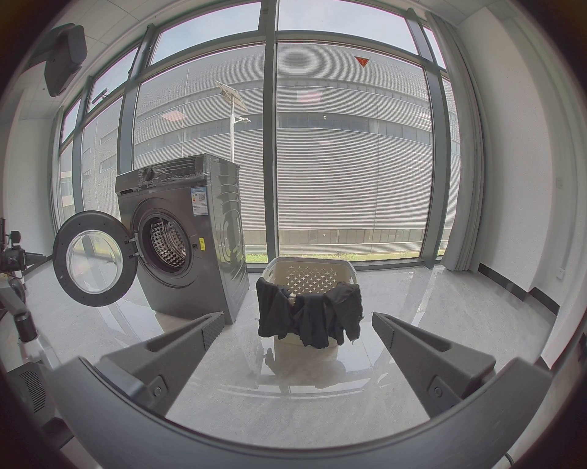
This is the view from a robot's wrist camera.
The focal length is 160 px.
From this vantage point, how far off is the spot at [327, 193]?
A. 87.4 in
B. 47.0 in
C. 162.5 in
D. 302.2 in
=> B
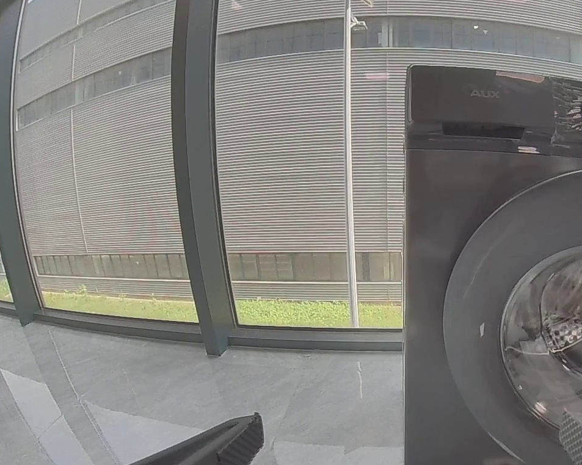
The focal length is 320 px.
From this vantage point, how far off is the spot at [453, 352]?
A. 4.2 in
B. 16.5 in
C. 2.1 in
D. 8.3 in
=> B
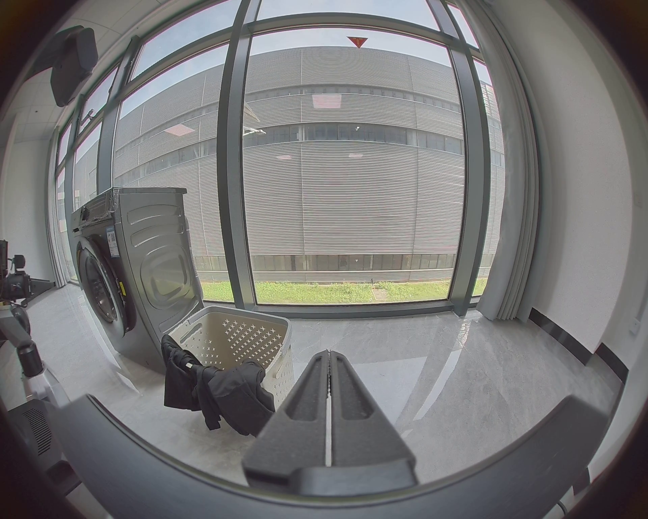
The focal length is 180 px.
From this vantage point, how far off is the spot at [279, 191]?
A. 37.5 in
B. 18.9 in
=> A
